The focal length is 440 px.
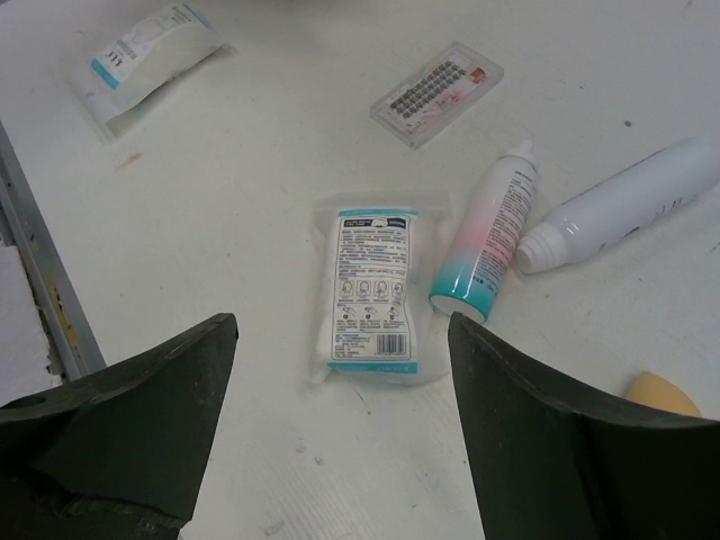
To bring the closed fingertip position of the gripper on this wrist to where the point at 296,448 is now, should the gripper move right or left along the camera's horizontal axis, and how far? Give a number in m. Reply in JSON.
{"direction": "left", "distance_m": 0.040}

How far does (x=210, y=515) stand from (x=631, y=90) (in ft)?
1.616

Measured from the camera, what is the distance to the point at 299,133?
1.425 ft

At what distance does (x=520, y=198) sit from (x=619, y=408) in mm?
272

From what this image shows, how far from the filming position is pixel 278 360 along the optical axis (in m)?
0.344

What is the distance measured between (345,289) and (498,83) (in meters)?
0.265

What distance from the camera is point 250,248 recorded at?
0.389 meters

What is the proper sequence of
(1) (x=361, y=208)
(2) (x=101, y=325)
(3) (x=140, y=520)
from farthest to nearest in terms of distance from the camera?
(2) (x=101, y=325), (1) (x=361, y=208), (3) (x=140, y=520)

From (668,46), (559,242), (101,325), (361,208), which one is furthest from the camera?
(668,46)

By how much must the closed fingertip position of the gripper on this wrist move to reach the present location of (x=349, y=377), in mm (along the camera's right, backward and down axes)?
(-2, -180, 59)

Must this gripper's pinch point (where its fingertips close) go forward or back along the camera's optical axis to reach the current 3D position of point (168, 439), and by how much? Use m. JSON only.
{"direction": "back", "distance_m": 0.051}

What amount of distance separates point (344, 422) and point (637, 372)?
20.6cm

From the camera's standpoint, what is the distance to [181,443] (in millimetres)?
106

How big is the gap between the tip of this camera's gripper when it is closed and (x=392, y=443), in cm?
18.8

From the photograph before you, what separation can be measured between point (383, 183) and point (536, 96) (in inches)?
6.58

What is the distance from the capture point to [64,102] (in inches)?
20.17

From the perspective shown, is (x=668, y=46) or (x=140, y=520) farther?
(x=668, y=46)

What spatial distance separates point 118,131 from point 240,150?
153 millimetres

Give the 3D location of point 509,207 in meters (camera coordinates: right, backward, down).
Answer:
(0.108, -0.320, -0.050)

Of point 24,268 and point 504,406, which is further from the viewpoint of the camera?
point 24,268

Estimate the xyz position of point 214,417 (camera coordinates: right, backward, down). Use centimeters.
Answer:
(-4.3, -13.0, 4.2)

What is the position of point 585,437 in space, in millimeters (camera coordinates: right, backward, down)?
(31, -61, 22)

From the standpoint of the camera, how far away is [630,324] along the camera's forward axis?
313 millimetres

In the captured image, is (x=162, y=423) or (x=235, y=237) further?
(x=235, y=237)

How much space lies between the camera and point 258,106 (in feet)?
1.504

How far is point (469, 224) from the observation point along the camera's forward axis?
324 millimetres

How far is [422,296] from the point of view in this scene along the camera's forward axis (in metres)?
0.320
